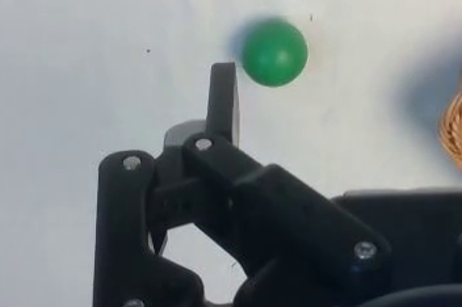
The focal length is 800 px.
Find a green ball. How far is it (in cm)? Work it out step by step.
Pixel: (273, 50)
Edges: (248, 75), (295, 27)
Apparent size = √((295 - 248)² + (75 - 27)²) = 67 px
Actual size ≈ 4.3 cm
Distance from the camera = focal length × actual size / apparent size = 800 × 4.3 / 67 = 51.3 cm
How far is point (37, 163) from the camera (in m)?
0.606
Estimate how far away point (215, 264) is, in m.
0.693
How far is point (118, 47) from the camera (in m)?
0.542
